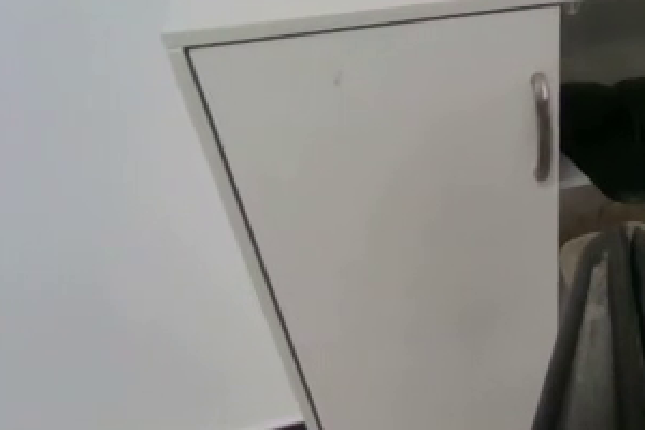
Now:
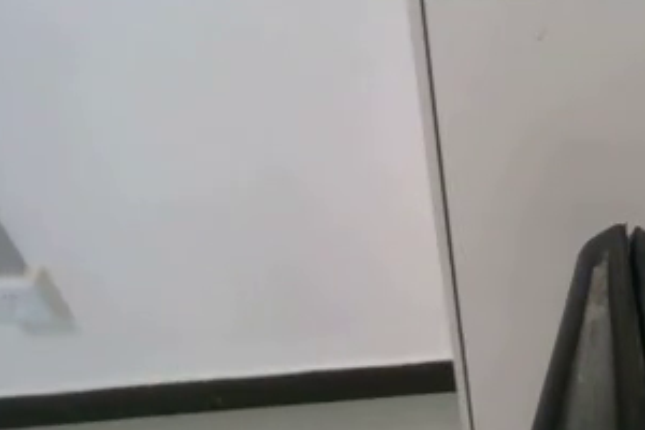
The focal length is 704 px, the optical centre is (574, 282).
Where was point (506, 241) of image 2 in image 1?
[342, 300]
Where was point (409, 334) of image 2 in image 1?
[269, 397]
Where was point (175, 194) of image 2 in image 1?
out of view
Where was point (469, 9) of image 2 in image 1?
[248, 59]
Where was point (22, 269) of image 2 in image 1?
out of view
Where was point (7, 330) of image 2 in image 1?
out of view
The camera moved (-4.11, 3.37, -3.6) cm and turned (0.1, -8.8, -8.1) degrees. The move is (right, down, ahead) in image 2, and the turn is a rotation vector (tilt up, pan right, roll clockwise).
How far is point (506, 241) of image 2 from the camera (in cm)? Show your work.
Same point in image 1: (342, 300)
Lens distortion: small
Without the rotation = (342, 300) rotated by (-0.1, 8.8, 8.1) degrees = (456, 276)
Shift in x = 456 − 506 = -50 px
Pixels from centre = 456 − 574 = -118 px
Depth = (focal length × move right − pixels from centre × move ahead) ÷ shift = (704 × (-4.11) − (-118) × (-3.6)) ÷ (-50) = (-2893.44 − 424.8) ÷ (-50) = -3318.24 ÷ (-50) = 66.4 cm
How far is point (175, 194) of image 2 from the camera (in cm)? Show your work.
Same point in image 1: out of view, so can't triangulate
Depth ≈ 88.2 cm
